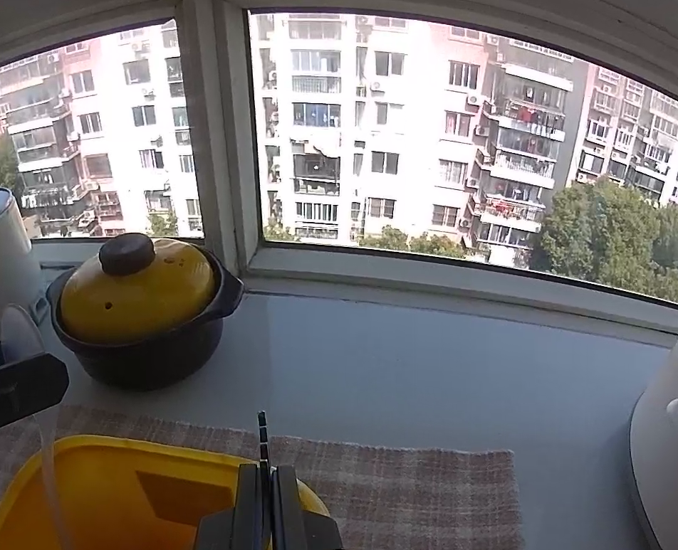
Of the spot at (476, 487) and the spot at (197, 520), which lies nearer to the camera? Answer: The spot at (197, 520)
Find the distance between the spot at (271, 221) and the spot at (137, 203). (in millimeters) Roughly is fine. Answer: Approximately 176mm
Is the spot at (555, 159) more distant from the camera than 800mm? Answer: No
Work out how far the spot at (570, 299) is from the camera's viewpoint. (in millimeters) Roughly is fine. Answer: Approximately 512mm
